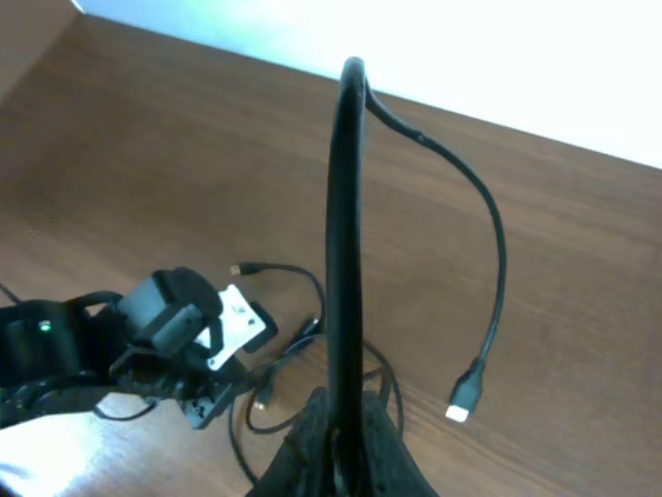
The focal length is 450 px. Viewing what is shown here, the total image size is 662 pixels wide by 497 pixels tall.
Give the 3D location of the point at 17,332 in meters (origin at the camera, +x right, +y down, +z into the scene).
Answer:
(-0.222, 0.059, 0.325)

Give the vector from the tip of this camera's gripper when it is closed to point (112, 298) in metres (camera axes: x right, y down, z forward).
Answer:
(-0.189, 0.008, 0.293)

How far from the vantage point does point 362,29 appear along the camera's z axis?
2.003ft

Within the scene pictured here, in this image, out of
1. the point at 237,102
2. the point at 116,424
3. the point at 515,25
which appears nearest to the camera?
the point at 515,25

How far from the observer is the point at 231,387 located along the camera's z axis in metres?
0.453

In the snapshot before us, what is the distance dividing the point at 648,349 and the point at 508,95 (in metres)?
0.352

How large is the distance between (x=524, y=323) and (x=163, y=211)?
0.541 m

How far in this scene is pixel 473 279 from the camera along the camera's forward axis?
0.557 meters

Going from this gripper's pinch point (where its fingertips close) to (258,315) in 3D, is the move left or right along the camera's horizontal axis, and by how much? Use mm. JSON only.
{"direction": "left", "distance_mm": 80}

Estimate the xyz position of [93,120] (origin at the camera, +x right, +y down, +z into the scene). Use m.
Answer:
(-0.426, -0.229, 0.818)

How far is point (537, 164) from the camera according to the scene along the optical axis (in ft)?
1.965

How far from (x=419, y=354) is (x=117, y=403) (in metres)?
0.396

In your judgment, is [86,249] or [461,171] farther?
[86,249]

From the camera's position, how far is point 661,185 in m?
0.551

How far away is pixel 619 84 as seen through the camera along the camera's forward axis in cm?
48.5

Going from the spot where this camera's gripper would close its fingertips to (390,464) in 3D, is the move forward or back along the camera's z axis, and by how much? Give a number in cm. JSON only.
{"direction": "back", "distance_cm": 3.2}

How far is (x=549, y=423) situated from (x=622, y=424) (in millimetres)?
74

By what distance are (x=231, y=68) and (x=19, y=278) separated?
483 millimetres

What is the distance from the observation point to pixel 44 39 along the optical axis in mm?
919

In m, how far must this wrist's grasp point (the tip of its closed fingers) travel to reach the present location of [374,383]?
0.457

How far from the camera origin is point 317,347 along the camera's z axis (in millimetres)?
566

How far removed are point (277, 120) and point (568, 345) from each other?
53.0 cm

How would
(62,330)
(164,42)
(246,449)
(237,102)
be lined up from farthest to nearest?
(164,42) → (237,102) → (246,449) → (62,330)

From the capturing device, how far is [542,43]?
1.606ft

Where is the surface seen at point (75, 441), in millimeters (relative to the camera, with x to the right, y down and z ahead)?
(-328, 247, 586)

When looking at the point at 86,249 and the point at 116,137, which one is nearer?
the point at 86,249

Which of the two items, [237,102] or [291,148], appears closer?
[291,148]
